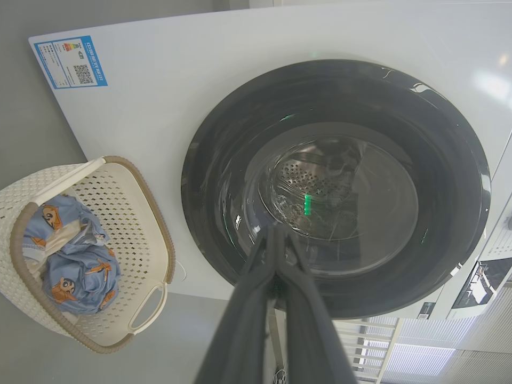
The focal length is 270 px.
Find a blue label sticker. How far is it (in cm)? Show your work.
Position in the image: (68, 55)
Edges: (67, 39), (74, 87)
Size in the image = sqrt((74 - 67)**2 + (87 - 39)**2) = 49 px
Actual size ~ 6.3 cm
Distance from the camera = focal length * actual size / size in the image = 270 * 6.3 / 49 = 34.7 cm
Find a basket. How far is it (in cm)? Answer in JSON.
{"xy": [105, 182], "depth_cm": 44.1}
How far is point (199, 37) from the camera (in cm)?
31.9
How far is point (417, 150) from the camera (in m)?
0.35
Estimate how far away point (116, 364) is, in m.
0.57
